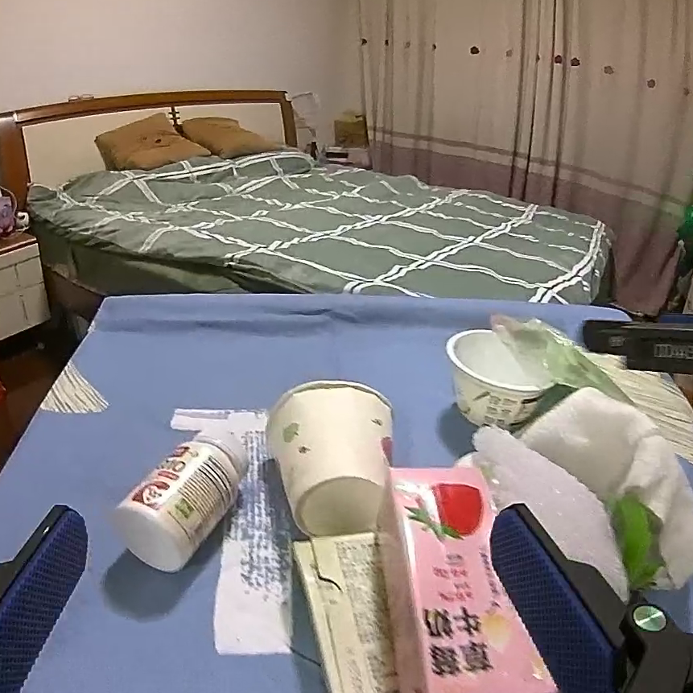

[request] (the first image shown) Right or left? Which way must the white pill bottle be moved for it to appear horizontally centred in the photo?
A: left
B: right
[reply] B
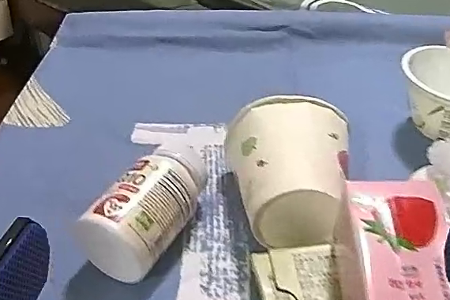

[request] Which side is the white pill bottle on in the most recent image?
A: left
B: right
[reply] A
